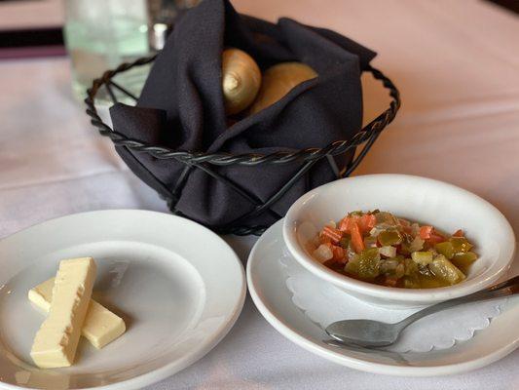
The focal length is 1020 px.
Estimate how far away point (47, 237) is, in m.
0.64
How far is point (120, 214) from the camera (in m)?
0.66
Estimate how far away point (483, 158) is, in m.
0.77
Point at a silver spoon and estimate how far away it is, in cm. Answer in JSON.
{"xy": [393, 331], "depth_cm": 55.2}
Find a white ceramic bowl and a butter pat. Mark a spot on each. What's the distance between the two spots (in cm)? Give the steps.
White ceramic bowl: pixel (412, 208), depth ≈ 62.9 cm
Butter pat: pixel (65, 314), depth ≈ 55.6 cm
Difference in the image plane ≈ 20.8 cm
Depth difference = 62.9 − 55.6 = 7.3 cm
Straight-line distance = √(difference in the image plane² + depth difference²) = √(20.8² + 7.3²) = 22.0 cm
